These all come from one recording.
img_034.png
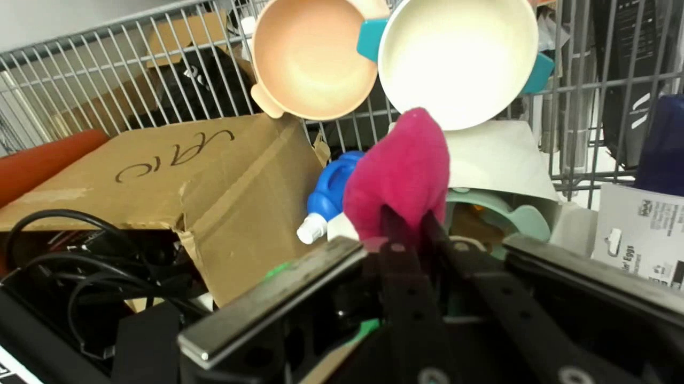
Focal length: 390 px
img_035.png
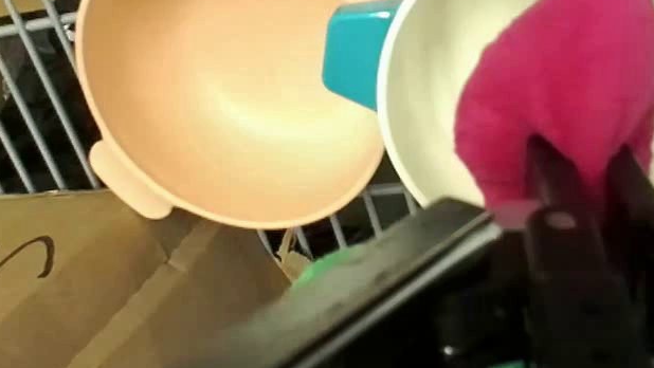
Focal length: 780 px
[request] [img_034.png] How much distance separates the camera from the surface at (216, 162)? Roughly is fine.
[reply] 13 in
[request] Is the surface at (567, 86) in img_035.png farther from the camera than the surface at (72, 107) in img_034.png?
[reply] no
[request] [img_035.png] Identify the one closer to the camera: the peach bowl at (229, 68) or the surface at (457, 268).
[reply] the surface at (457, 268)
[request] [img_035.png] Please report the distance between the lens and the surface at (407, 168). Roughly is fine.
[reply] 10 in
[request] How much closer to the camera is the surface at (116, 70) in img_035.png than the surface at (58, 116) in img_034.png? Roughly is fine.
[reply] 14 in
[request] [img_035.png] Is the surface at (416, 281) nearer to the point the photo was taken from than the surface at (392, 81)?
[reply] yes
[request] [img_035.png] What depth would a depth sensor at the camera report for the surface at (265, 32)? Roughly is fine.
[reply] 12 in
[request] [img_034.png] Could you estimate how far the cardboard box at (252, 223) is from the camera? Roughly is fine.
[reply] 14 in
